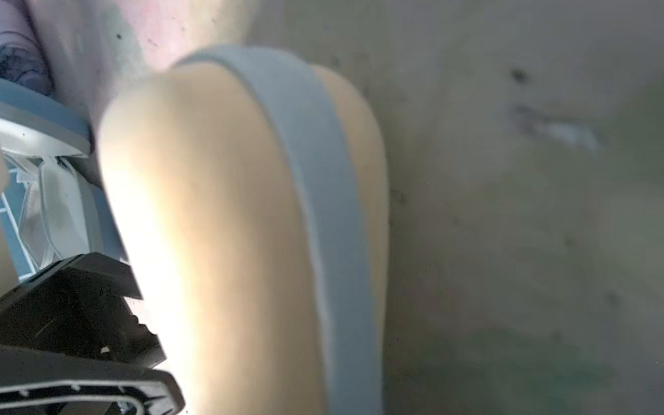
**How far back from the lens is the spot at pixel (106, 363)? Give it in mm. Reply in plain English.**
The spot at pixel (106, 363) lies at roughly 101 millimeters from the camera.

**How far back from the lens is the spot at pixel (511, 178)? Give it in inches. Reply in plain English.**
From where the picture was taken, the spot at pixel (511, 178) is about 2.4 inches away.

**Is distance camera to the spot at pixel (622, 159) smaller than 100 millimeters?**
yes

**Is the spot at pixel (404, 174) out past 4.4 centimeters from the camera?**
yes

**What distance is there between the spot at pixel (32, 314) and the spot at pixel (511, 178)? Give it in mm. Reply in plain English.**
From the spot at pixel (32, 314) to the spot at pixel (511, 178) it is 175 millimeters.

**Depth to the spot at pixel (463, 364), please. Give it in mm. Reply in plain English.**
The spot at pixel (463, 364) appears at a camera distance of 75 millimeters.

